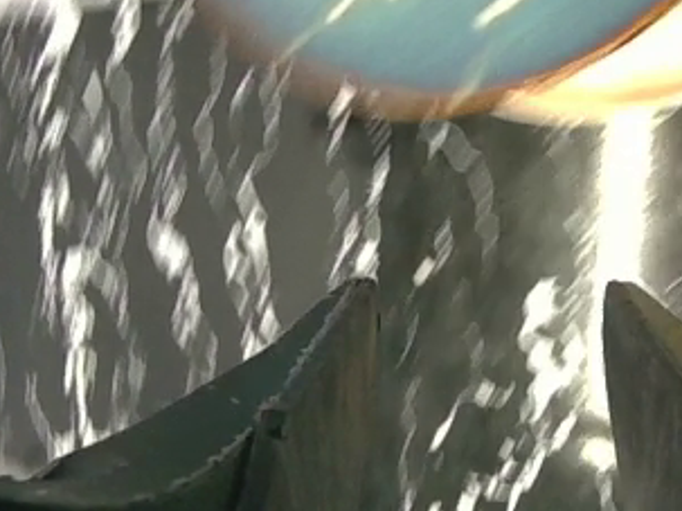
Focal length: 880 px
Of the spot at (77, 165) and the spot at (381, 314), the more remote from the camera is the spot at (77, 165).
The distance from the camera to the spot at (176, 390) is 0.502 meters.
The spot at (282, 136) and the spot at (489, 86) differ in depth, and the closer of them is the spot at (489, 86).
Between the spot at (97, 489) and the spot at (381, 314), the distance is 0.334 meters.
